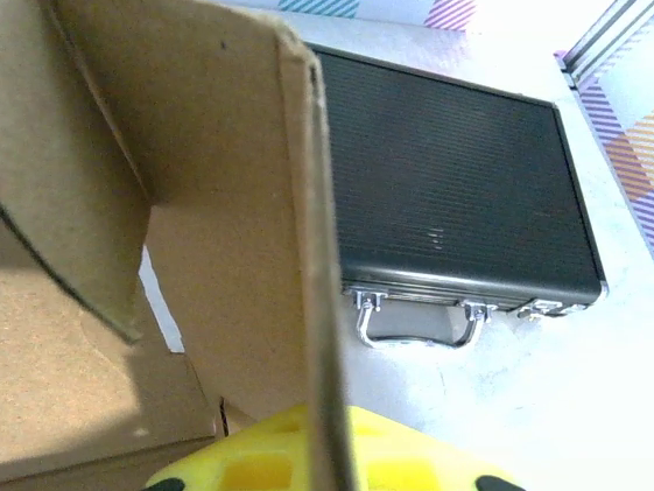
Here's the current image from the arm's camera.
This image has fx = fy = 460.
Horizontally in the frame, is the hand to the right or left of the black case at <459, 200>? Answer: left
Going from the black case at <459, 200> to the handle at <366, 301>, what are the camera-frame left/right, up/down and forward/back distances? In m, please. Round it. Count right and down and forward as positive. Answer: [-0.07, 0.08, -0.02]
